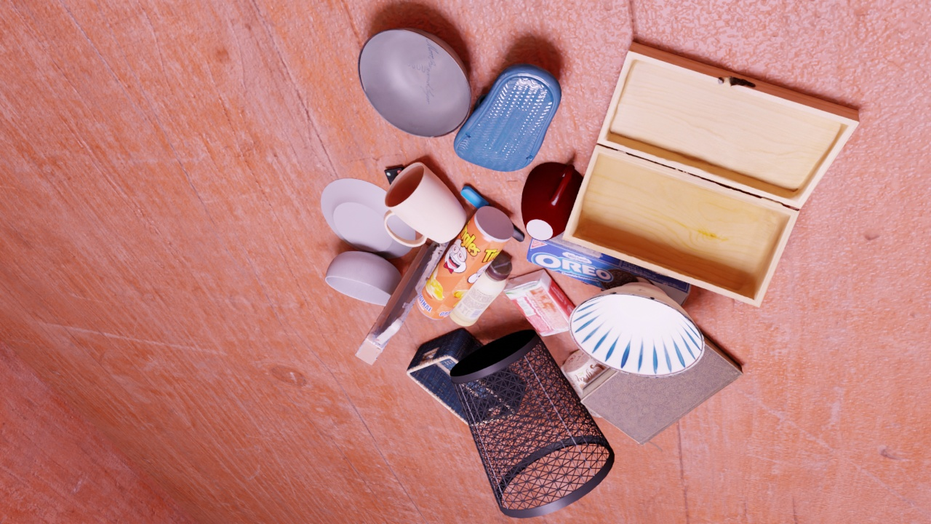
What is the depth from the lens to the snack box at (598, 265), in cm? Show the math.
Edges: (529, 243), (685, 300)
Real size across the view ≈ 23.3 cm
Size in pixels = √((685 − 529)² + (300 − 243)²) = 166 px
Focal length ≈ 670 px
Depth = focal length × real size ÷ size in pixels = 670 × 23.3 ÷ 166 = 94.0 cm
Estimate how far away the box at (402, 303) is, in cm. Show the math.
Edges: (437, 243), (365, 362)
Real size across the view ≈ 21.4 cm
Size in pixels = √((437 − 365)² + (362 − 243)²) = 139 px
Depth = focal length × real size ÷ size in pixels = 670 × 21.4 ÷ 139 = 103.2 cm
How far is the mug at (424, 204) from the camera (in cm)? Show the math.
Edges: (419, 162), (419, 246)
Real size across the view ≈ 12.4 cm
Size in pixels = 246 − 162 = 84 px
Depth = focal length × real size ÷ size in pixels = 670 × 12.4 ÷ 84 = 98.9 cm
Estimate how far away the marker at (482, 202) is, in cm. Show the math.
Edges: (462, 187), (522, 241)
Real size across the view ≈ 11.9 cm
Size in pixels = √((522 − 462)² + (241 − 187)²) = 81 px
Depth = focal length × real size ÷ size in pixels = 670 × 11.9 ÷ 81 = 98.4 cm
